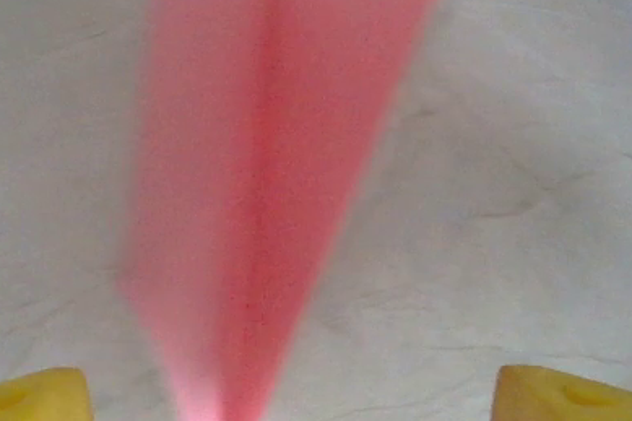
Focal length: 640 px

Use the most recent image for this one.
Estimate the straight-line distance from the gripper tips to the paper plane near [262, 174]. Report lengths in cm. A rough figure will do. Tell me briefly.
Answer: roughly 15 centimetres
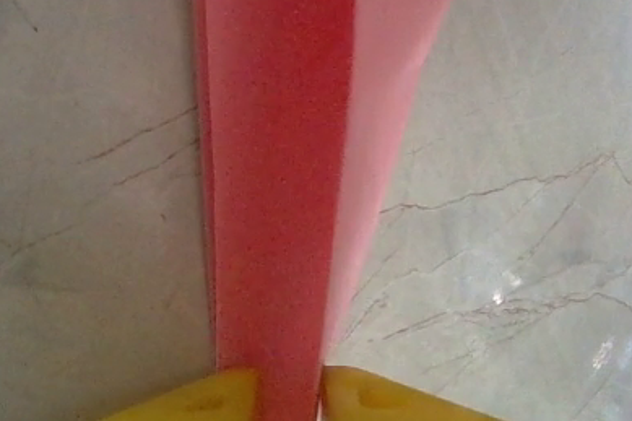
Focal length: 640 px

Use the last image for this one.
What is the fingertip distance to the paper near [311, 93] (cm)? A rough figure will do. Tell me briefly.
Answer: roughly 4 centimetres
